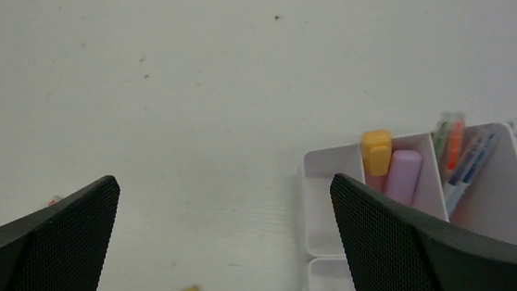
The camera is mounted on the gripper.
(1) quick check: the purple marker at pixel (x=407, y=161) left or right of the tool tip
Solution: Right, no doubt.
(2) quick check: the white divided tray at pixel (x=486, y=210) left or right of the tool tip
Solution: Right, no doubt.
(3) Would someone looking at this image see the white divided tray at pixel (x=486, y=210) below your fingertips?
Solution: Yes.
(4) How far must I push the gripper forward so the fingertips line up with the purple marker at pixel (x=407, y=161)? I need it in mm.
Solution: 91 mm along the approach axis.
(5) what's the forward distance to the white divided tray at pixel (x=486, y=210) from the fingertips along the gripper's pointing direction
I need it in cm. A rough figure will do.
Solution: That'd be 5 cm.
